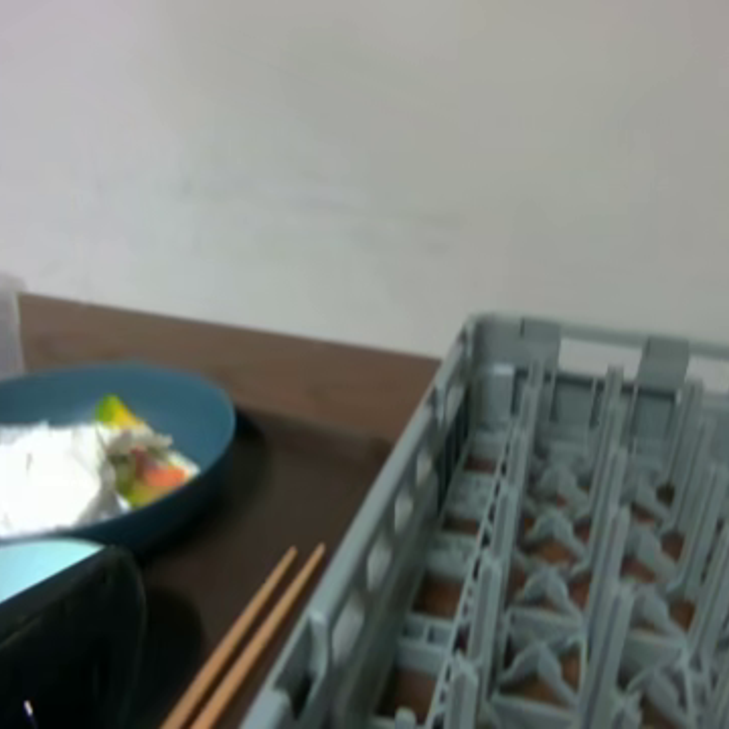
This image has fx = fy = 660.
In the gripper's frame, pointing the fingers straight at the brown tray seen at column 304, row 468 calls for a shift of 109 mm left and 195 mm down.
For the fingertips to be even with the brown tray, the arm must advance 325 mm.
